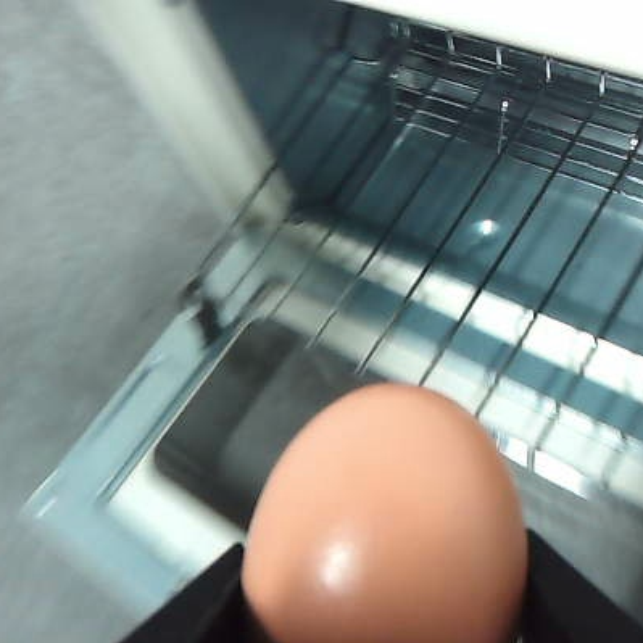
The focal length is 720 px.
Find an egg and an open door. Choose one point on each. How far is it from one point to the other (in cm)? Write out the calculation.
Egg: at (387, 563), depth ≈ 9.1 cm
Open door: at (158, 482), depth ≈ 35.4 cm
Offset across the image ≈ 11.2 cm
Depth offset = 35.4 − 9.1 = 26.3 cm
Straight-line distance = √(offset across the image² + depth offset²) = √(11.2² + 26.3²) = 28.6 cm
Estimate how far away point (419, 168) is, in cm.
36.5
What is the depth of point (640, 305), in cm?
30.9
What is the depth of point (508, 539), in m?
0.10
